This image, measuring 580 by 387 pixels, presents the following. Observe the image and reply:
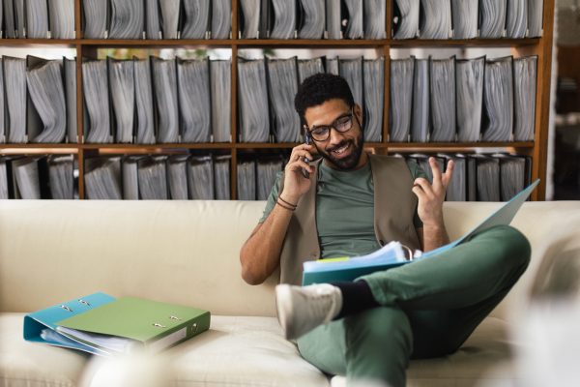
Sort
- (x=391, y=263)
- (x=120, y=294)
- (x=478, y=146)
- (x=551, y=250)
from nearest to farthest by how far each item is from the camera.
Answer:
(x=391, y=263), (x=551, y=250), (x=120, y=294), (x=478, y=146)

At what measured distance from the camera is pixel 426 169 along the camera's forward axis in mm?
2055

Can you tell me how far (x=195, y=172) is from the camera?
2066 mm

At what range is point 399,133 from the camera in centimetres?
201

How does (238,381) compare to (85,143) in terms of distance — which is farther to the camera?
(85,143)

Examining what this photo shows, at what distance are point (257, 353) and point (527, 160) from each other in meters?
1.52

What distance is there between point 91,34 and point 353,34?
44.1 inches

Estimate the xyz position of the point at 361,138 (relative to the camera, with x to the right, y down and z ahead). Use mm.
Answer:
(241, -185, 1555)

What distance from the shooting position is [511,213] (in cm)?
117

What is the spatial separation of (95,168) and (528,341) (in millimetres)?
1800

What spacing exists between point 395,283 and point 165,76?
1.46 metres

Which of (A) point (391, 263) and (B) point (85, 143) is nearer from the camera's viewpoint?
(A) point (391, 263)

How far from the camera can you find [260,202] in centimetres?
173

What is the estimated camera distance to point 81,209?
171 centimetres

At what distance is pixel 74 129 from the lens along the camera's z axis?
2035 millimetres

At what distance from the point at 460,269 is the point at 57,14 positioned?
1.92 meters

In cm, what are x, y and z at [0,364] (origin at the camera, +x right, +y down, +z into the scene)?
(-74, 44, 117)

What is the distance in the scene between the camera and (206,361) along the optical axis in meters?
1.18

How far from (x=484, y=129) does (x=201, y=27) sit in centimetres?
131

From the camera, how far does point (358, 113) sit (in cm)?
160

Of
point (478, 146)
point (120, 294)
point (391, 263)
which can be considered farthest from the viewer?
point (478, 146)

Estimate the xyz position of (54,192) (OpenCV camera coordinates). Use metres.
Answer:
(-1.08, -0.01, 2.10)

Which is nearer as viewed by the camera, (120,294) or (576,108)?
(120,294)
